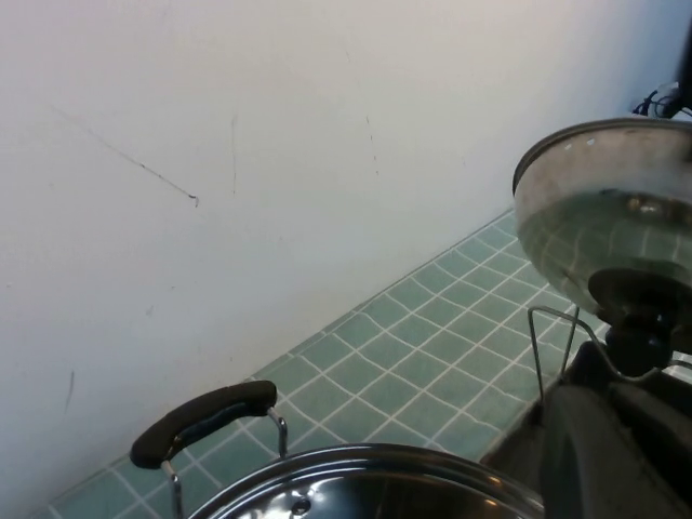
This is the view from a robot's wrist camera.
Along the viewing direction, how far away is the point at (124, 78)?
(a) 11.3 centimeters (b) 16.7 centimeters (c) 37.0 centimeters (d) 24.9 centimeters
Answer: c
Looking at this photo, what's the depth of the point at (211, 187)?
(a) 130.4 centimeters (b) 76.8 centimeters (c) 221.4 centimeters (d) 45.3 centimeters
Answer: d
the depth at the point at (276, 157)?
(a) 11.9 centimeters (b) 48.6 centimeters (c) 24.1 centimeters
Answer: b
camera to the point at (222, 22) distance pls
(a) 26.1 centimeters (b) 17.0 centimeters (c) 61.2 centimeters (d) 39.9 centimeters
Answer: d
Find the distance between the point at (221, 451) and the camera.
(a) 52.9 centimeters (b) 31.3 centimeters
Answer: a
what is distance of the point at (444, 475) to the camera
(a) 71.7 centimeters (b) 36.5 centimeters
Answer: b
